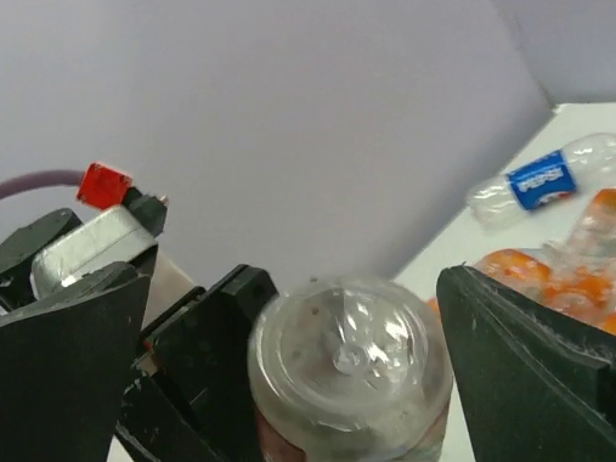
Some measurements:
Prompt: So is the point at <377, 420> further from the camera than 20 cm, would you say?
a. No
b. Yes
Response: a

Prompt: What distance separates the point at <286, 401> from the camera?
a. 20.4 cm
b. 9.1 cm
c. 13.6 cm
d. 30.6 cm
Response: c

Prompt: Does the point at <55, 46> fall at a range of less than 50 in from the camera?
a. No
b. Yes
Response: b

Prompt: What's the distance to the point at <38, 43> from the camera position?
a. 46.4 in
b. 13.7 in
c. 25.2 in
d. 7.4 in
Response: c

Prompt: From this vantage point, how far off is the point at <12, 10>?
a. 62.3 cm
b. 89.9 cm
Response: a

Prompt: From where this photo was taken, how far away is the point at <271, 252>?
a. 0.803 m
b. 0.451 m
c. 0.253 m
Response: a

